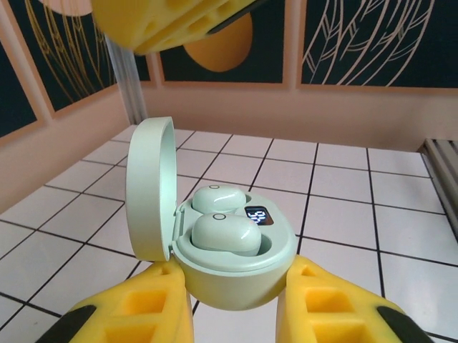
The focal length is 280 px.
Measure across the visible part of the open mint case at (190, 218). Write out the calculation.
Physical size ≈ 5.4 cm
Endpoints: (127, 166), (279, 291)
Size in the image = sqrt((279 - 127)^2 + (291 - 166)^2) = 197 px
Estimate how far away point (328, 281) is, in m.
0.07
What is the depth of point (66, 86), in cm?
59.8
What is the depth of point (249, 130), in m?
0.74
